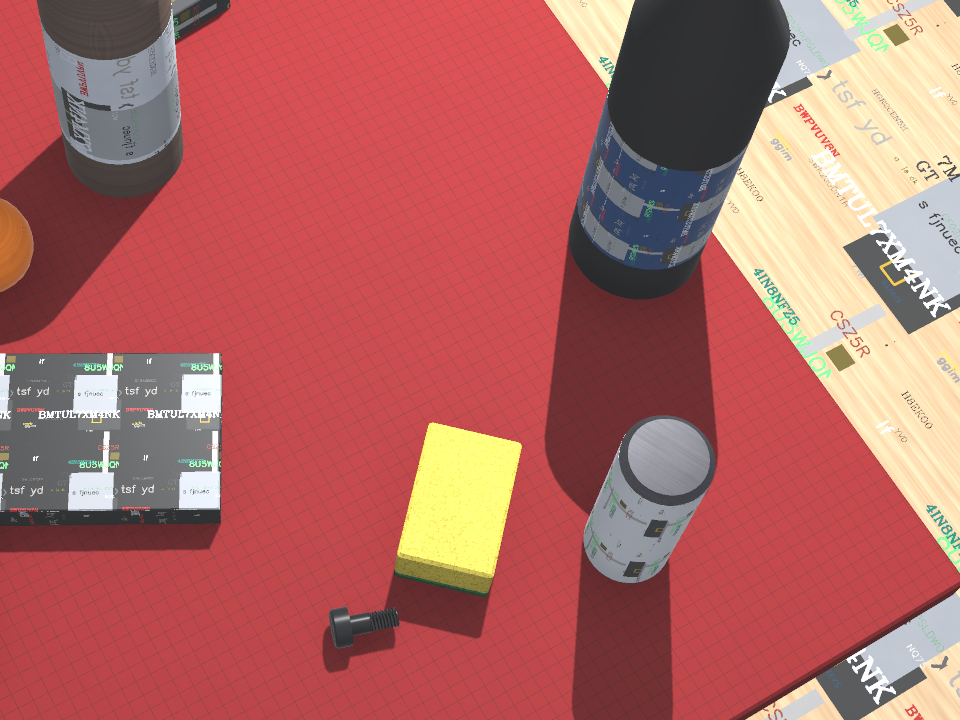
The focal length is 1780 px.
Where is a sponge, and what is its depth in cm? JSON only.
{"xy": [457, 510], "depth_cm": 104.2}
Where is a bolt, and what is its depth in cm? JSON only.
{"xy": [359, 624], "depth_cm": 102.5}
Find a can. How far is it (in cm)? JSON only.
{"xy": [648, 498], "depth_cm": 95.5}
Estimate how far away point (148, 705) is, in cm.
100.9
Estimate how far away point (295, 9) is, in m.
1.234
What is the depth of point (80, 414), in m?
1.057
